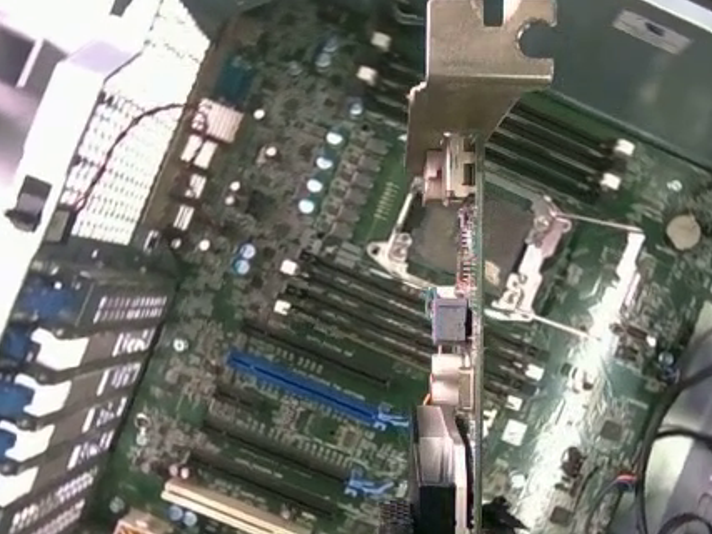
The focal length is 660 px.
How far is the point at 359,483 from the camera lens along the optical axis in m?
0.362

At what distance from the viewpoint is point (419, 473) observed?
136mm

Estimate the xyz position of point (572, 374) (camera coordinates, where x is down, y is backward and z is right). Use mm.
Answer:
(62, -369, 126)

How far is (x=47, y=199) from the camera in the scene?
0.781ft

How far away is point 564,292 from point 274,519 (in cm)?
21.2

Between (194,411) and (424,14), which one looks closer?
(424,14)

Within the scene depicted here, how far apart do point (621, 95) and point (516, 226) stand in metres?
0.088

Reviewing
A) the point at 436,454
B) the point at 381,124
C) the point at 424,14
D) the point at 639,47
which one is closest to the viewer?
the point at 436,454

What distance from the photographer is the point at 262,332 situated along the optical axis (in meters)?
0.373

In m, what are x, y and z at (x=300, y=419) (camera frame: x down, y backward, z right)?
(0.088, -0.378, -0.031)

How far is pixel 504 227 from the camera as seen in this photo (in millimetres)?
374

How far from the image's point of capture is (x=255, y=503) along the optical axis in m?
0.376

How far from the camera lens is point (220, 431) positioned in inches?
14.93

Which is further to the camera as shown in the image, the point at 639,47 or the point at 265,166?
the point at 265,166

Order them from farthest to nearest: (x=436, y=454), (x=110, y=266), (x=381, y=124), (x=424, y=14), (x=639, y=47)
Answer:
(x=381, y=124), (x=424, y=14), (x=110, y=266), (x=639, y=47), (x=436, y=454)

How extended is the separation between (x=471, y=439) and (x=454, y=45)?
80 millimetres

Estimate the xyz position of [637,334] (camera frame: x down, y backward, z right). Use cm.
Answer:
(3.8, -35.6, 15.9)

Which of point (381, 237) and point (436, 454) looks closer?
point (436, 454)

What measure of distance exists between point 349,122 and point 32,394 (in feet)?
0.705

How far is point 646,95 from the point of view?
1.051 ft

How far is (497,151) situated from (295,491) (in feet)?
0.747

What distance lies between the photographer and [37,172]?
238 mm

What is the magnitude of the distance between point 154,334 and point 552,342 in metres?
0.227
